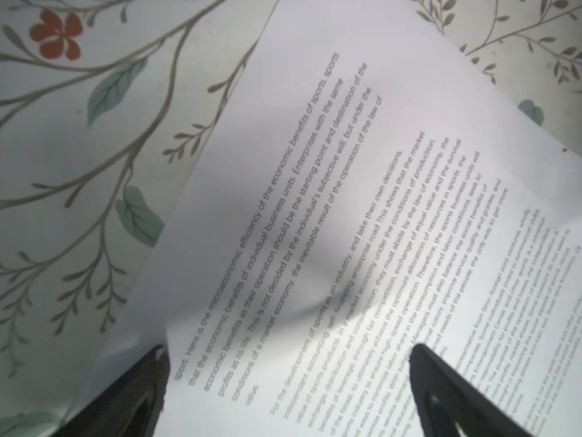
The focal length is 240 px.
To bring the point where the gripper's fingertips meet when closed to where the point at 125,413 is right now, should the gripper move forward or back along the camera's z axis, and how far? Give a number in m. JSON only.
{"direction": "back", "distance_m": 0.024}

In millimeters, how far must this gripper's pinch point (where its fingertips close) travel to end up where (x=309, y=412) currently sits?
40

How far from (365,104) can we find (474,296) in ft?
0.356

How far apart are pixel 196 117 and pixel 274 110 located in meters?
0.030

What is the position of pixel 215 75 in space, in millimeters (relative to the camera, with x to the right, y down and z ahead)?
(-29, -51, 94)

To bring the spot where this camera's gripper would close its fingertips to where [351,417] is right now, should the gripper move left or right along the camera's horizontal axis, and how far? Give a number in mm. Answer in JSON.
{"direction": "right", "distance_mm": 31}

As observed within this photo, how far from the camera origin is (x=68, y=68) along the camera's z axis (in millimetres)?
83

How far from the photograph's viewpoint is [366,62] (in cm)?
10.7

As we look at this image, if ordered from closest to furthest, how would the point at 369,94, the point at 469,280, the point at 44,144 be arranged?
the point at 44,144 < the point at 369,94 < the point at 469,280

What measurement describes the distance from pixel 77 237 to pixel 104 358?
44 mm

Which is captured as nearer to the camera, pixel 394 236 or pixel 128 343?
pixel 128 343

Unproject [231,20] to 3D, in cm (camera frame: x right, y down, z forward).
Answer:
(-2.3, -7.1, 9.3)

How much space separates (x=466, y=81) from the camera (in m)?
0.119

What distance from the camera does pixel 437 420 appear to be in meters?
0.081

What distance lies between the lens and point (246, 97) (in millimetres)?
97

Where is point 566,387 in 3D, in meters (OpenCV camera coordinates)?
(0.168, 0.096, 0.151)

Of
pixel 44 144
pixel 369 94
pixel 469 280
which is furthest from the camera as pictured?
pixel 469 280

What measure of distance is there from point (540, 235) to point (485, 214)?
0.132 ft

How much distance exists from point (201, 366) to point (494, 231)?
0.510 ft

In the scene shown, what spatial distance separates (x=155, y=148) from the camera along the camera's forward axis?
91 mm

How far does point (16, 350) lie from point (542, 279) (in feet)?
0.806

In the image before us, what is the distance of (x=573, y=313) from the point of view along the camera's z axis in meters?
0.148

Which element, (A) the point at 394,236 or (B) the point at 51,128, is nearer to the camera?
(B) the point at 51,128

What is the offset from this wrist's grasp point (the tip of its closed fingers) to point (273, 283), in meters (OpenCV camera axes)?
(-0.006, -0.025, 0.011)

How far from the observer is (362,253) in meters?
0.114

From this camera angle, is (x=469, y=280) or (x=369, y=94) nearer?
(x=369, y=94)

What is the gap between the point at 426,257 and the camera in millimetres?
121
